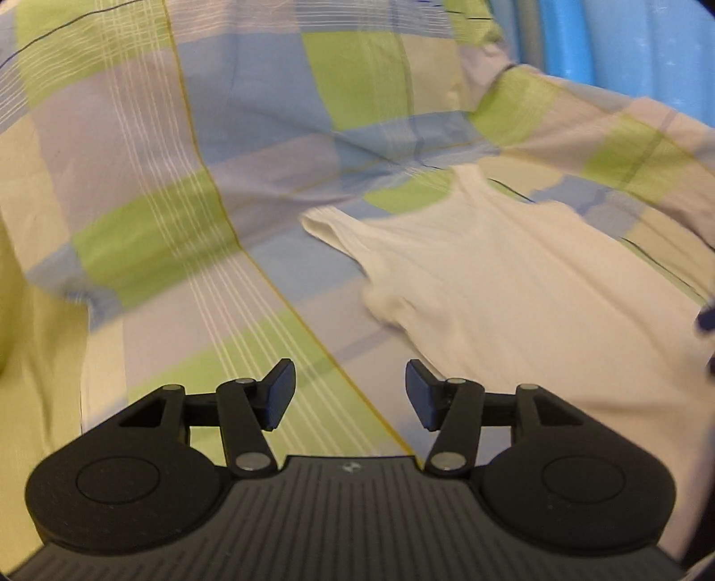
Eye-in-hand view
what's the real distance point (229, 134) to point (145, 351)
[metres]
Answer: 0.233 metres
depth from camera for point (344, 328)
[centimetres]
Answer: 25.5 centimetres
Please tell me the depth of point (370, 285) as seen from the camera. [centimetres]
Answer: 28.5 centimetres
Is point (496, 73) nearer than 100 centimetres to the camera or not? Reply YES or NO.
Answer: YES
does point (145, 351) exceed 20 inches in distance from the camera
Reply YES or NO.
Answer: NO
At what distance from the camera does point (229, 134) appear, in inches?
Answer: 12.1 inches
